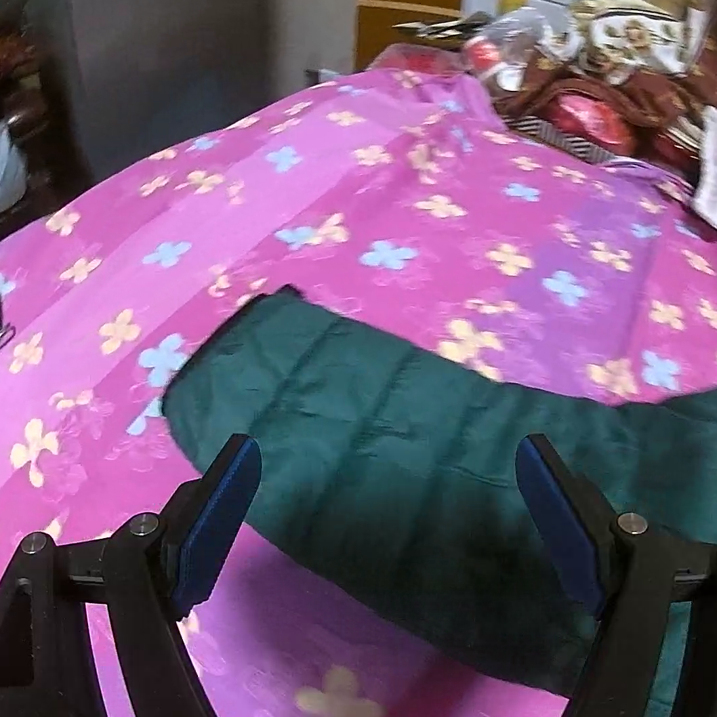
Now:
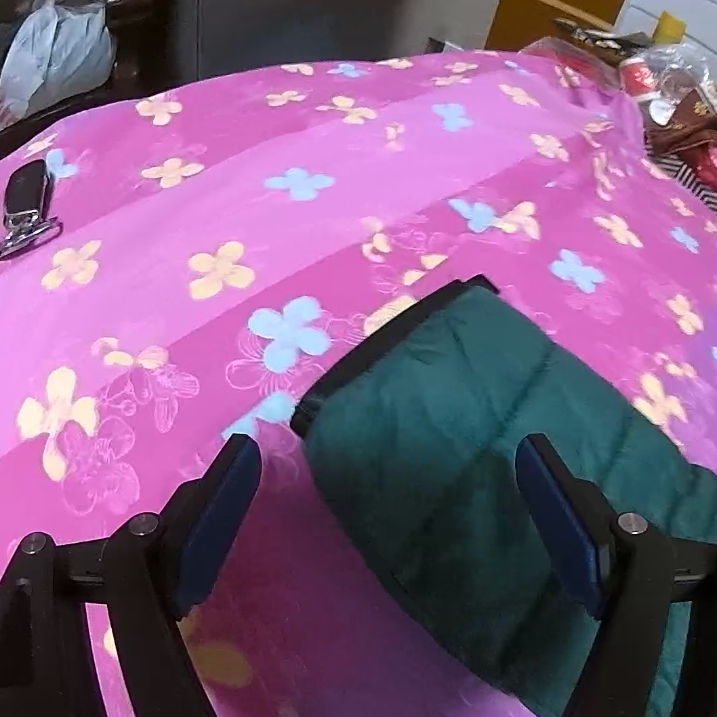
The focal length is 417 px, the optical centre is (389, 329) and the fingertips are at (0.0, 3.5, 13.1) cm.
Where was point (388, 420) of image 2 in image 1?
[208, 397]
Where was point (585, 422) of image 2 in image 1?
[361, 369]
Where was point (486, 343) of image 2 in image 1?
[276, 331]
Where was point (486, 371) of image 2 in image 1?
[274, 350]
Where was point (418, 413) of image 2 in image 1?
[227, 388]
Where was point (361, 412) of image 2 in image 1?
[191, 394]
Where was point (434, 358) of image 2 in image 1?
[235, 349]
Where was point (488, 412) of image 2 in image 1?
[276, 377]
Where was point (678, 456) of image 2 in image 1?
[479, 379]
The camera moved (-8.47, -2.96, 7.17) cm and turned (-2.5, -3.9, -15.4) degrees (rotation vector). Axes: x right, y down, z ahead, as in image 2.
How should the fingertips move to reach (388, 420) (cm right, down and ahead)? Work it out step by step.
In image 1: (208, 397)
Lens distortion: too large to triangulate
Depth by eye: about 13.7 cm
Right of the camera = (x - centre x) * depth / focal length = (388 - 389) * 13.7 / 417 = 0.0 cm
Down from the camera = (y - centre y) * depth / focal length = (420 - 329) * 13.7 / 417 = 3.0 cm
From the fingertips = (right, down, depth) - fingertips = (0.0, 3.0, 13.7) - (0.0, 3.5, 13.1) = (0.0, -0.5, 0.6) cm
Between the fingers? maybe
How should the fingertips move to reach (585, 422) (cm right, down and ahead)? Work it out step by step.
In image 1: (361, 369)
Lens distortion: too large to triangulate
Depth by eye: about 15.7 cm
Right of the camera: about 8.2 cm
Down from the camera: about 3.9 cm
From the fingertips = (right, down, depth) - fingertips = (8.2, 3.9, 15.7) - (0.0, 3.5, 13.1) = (8.2, 0.4, 2.6) cm
Between the fingers? no
